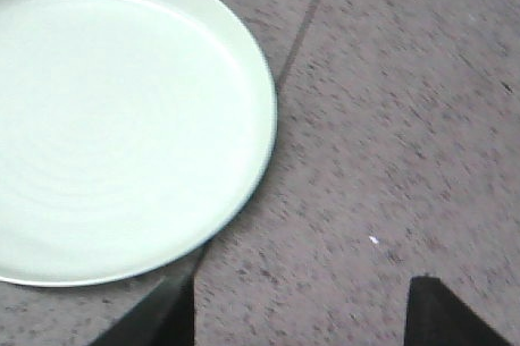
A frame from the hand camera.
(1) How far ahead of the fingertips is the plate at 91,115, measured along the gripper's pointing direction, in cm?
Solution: 16.7 cm.
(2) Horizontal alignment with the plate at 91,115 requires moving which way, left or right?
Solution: Left, no doubt.
